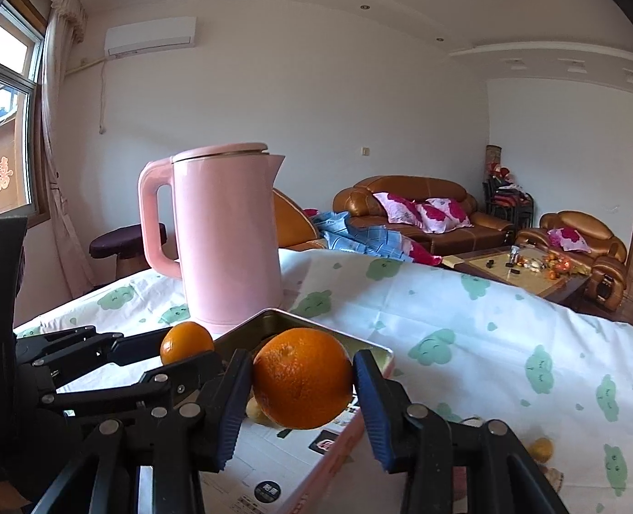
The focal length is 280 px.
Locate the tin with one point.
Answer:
(382, 358)

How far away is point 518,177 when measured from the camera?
3304mm

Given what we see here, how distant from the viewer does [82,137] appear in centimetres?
156.7

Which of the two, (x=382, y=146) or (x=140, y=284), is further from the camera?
(x=382, y=146)

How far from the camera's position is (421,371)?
10.52 inches

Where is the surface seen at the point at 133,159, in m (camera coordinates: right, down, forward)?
(-1.485, -0.852, 1.866)

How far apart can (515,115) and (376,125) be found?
8.318 ft

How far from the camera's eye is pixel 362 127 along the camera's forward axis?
8.917 feet

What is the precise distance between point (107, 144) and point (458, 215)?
11.182ft

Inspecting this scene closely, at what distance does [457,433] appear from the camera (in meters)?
0.065

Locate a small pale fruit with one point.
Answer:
[255,410]

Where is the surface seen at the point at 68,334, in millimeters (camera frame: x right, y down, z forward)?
(-165, 47, 127)

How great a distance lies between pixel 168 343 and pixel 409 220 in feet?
7.768

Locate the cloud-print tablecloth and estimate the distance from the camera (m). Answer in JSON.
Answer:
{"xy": [480, 326], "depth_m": 0.299}

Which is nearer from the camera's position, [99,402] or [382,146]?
[99,402]

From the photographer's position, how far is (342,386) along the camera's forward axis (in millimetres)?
105

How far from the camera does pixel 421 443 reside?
58 millimetres

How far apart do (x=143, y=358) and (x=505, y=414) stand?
31.2 cm

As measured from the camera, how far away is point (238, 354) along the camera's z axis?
0.108m

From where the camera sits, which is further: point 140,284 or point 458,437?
point 140,284
